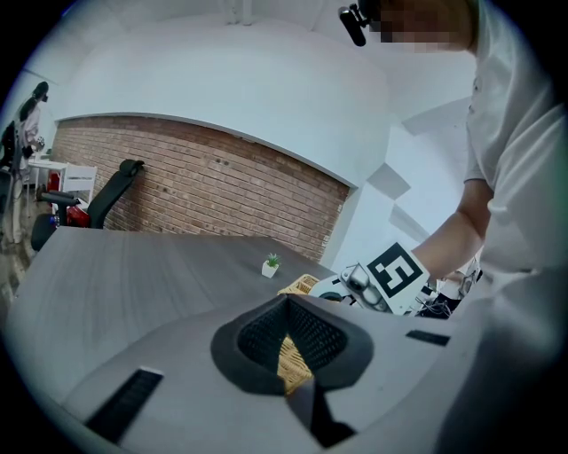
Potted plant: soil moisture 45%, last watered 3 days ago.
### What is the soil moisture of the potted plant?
45%

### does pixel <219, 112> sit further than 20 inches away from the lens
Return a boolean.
True

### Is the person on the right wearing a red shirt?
No, the shirt is white.

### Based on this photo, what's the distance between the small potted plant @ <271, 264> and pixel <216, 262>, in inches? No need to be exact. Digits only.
8

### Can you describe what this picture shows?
A fisheye view over a grey table with a small potted plant and a woven item on it, a person in a white shirt at the right holding a device with a black-and-white square marker, and a brick and white wall behind.

